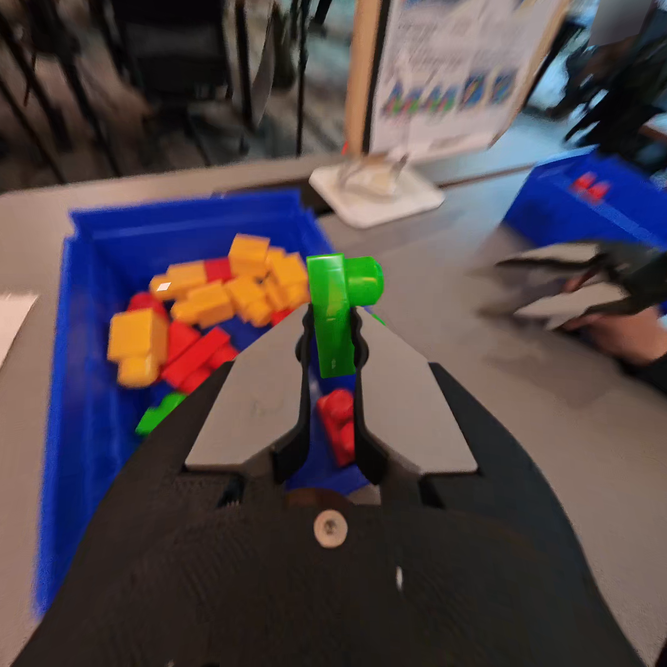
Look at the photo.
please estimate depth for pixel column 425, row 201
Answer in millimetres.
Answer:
531
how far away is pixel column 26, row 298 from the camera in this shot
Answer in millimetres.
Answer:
302
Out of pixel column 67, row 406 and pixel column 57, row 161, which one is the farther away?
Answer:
pixel column 57, row 161
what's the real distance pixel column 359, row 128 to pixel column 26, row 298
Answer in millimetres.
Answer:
407
